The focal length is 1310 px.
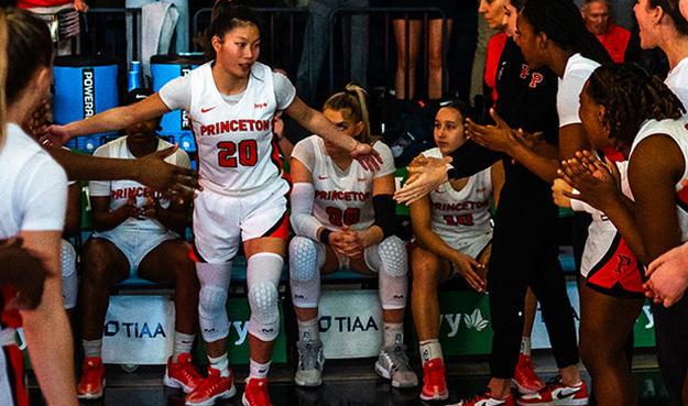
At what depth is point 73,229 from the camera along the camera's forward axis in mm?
6025

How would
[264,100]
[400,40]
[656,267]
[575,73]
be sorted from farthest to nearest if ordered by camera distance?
[400,40] > [264,100] > [575,73] > [656,267]

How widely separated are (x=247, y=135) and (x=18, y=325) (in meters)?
3.07

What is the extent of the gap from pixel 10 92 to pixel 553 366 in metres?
4.28

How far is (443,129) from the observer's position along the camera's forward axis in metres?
6.00

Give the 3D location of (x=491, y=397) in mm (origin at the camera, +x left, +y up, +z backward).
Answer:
(-633, -838, -5707)

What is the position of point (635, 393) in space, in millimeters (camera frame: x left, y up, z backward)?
(-1006, -657, -4605)

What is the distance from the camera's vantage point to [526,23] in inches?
194

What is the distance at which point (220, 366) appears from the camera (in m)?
5.93

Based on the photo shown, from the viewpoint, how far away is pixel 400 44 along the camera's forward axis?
27.5ft

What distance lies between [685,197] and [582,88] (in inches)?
30.7

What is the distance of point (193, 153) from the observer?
702 cm

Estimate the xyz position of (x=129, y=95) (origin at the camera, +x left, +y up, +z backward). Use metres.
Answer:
(1.24, 0.62, -7.49)

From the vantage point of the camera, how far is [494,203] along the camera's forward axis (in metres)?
6.66

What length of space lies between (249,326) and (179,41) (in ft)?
9.52

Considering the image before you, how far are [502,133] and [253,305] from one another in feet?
5.43

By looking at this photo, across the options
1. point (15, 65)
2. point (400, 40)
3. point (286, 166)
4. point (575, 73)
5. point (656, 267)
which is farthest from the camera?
point (400, 40)

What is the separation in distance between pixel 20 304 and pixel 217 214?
340 cm

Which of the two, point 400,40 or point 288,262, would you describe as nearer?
point 288,262

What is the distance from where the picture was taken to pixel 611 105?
4.08 m

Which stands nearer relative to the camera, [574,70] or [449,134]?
[574,70]

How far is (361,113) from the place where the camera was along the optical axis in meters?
6.17

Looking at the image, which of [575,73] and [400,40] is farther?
[400,40]
